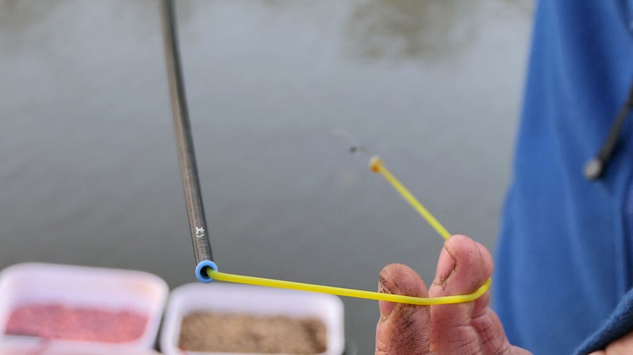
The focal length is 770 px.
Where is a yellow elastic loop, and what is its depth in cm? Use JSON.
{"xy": [360, 292], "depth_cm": 30.3}
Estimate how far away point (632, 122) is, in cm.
36.1
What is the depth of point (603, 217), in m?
0.372
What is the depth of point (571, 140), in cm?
40.0
